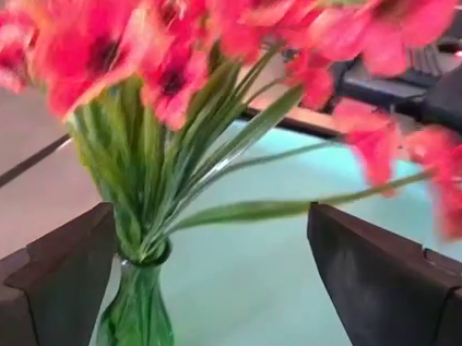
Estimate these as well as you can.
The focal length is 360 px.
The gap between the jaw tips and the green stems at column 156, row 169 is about 7.9 cm.
